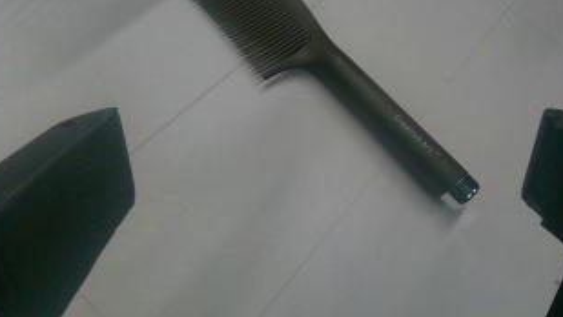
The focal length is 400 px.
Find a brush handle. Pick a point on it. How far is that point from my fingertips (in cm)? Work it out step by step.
Where the fingertips would meet: pixel (320, 141), depth ≈ 10.8 cm
Brush handle: pixel (443, 177), depth ≈ 19.1 cm
Ahead = object depth − fingertip depth = 19.1 − 10.8 = 8.3 cm
Right of the fingertips ≈ 6.3 cm
Down from the fingertips ≈ 1.4 cm
Distance = √(ahead² + right² + down²) = √(8.3² + 6.3² + 1.4²) = 10.5 cm
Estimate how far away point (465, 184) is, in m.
0.189
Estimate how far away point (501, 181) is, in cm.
21.9
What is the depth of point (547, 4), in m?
0.288
